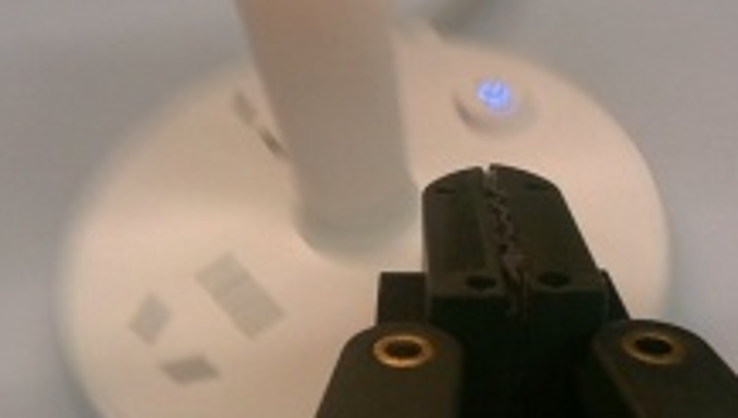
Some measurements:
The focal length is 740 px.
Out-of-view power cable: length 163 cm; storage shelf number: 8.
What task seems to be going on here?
Possibly pressing a power button
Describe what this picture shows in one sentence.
A black gripper with closed jaws is held above a round white base that has an upright stem and a button with a glowing blue symbol.
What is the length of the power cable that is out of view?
163 cm
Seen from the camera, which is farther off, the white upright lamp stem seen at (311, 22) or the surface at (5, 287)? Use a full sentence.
Seen from the camera, of the white upright lamp stem seen at (311, 22) and the surface at (5, 287) the further one is the surface at (5, 287).
